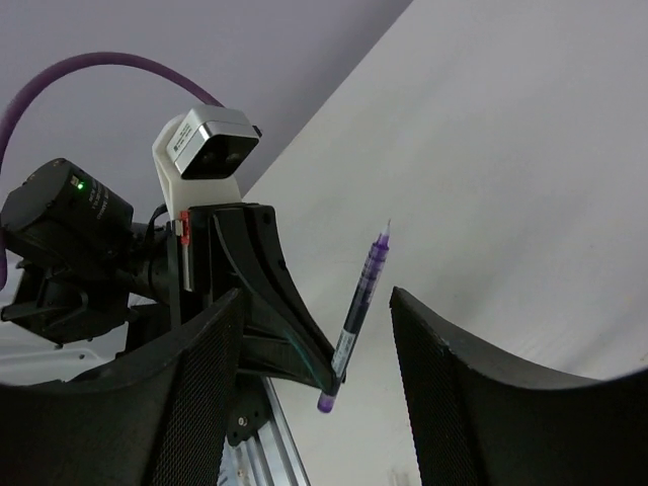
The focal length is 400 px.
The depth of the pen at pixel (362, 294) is 20 centimetres.
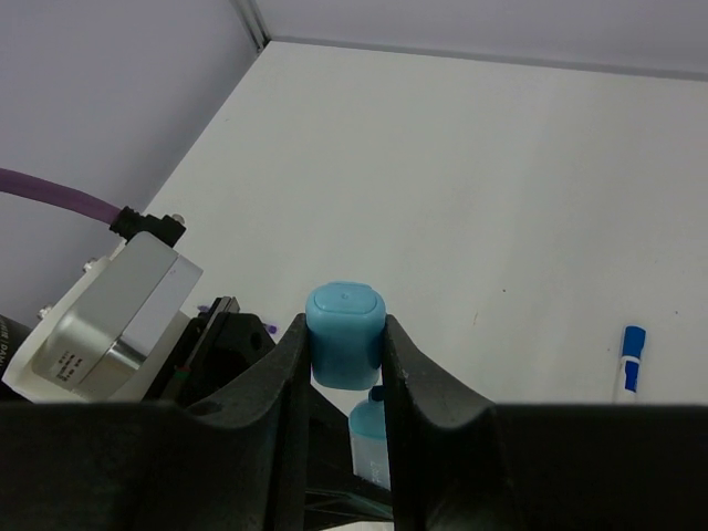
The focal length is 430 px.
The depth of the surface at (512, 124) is 58 centimetres.
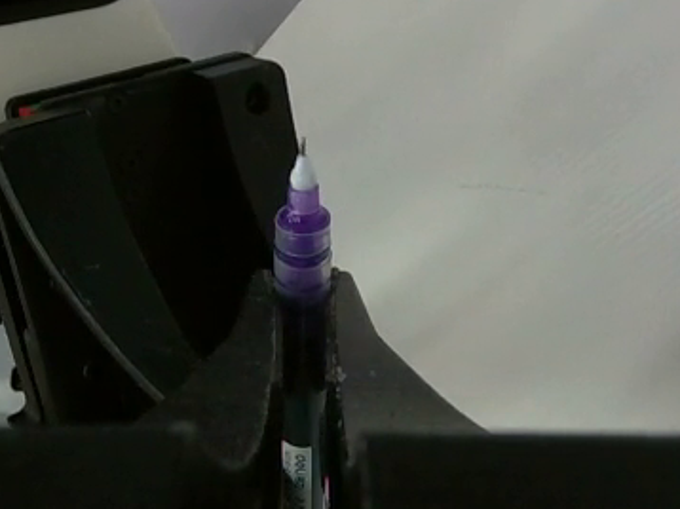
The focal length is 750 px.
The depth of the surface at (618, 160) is 36 centimetres.
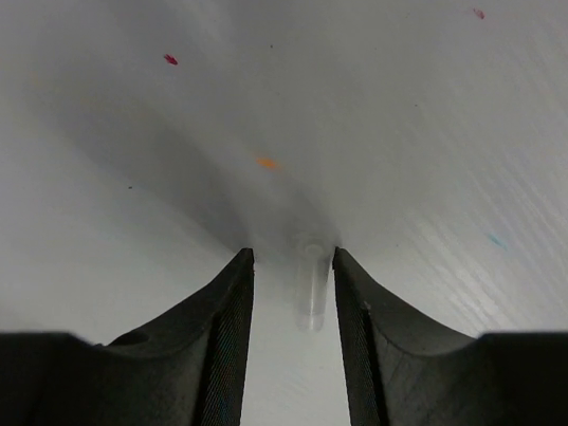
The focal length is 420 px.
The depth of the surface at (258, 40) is 11 centimetres.
